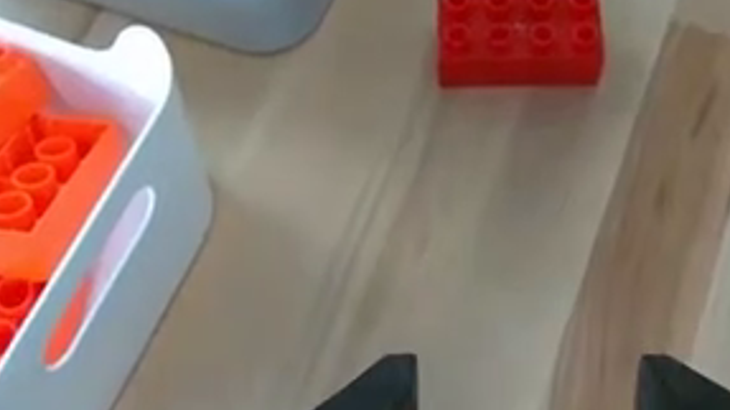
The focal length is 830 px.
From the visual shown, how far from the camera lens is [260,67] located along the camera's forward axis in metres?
0.34

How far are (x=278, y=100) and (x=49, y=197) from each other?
9.3cm

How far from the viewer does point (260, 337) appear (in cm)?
29.1

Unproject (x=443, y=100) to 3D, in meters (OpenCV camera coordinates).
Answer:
(0.031, -0.040, 0.323)

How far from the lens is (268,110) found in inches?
12.96

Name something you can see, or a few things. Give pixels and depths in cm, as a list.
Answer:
- bins (133, 329): 27.9 cm
- red block (520, 36): 31.2 cm

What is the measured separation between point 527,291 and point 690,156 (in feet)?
0.27

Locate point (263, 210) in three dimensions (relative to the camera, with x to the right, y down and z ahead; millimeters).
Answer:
(-36, 2, 311)

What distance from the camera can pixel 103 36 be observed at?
35.1 centimetres

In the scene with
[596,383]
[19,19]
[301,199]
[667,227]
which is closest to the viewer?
[596,383]

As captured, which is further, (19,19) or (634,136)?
(19,19)

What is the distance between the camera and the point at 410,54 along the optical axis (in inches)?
13.14

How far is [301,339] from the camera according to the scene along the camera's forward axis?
28.8 cm

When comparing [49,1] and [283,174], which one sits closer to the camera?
[283,174]

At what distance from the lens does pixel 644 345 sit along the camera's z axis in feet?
0.90

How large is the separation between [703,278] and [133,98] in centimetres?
20.5

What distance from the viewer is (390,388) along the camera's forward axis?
9.2cm

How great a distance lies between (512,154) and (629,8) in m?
0.08
